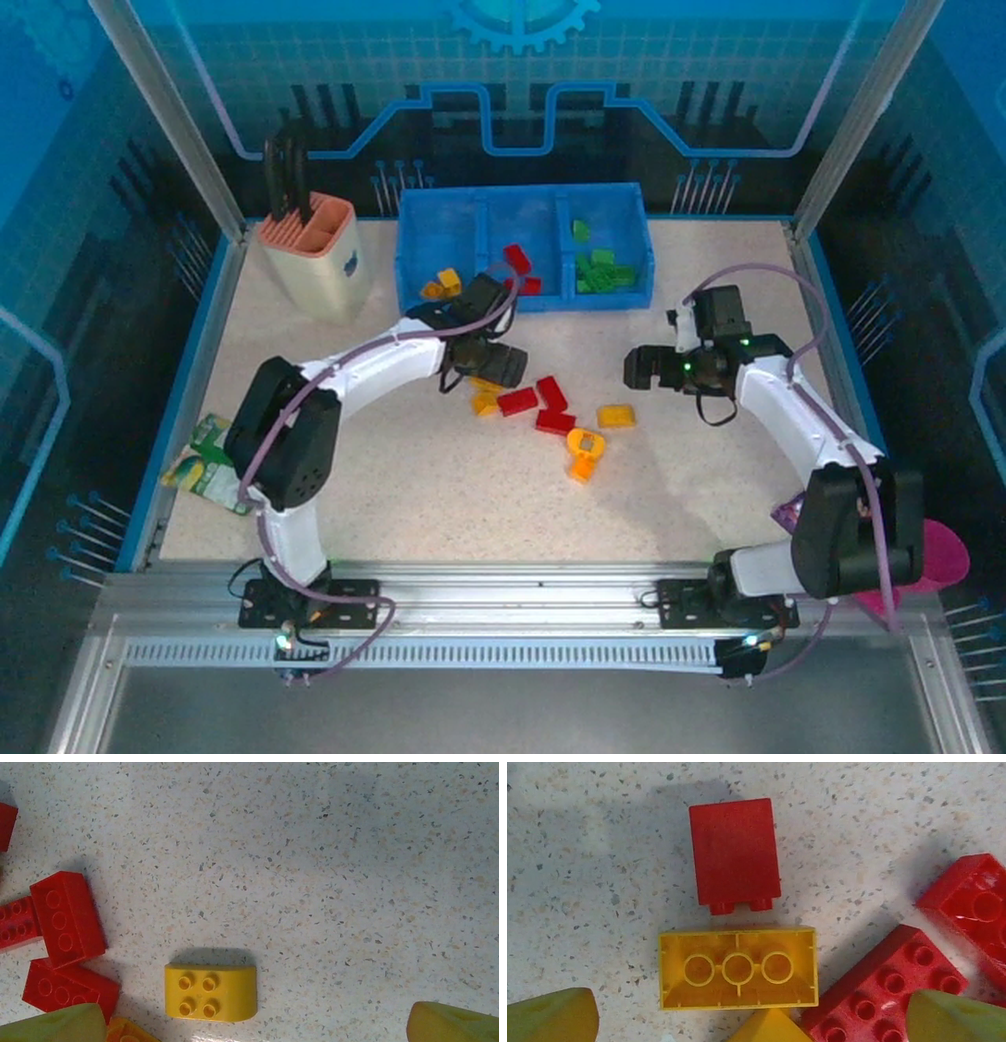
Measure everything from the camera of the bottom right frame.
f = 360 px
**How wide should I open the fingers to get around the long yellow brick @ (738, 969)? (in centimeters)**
About 3.2 centimetres.

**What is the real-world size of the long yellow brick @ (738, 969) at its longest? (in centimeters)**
About 6.3 centimetres.

